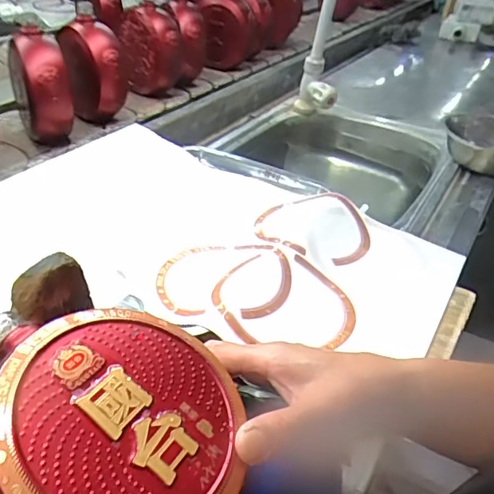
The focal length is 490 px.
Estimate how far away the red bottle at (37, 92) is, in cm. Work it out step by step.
Endpoints: (26, 26), (56, 145)
True span ≈ 17.7 cm
Apparent span = sqrt((56 - 26)^2 + (145 - 26)^2) = 123 px
Distance from the camera = focal length * true span / apparent span = 490 * 17.7 / 123 = 70.5 cm
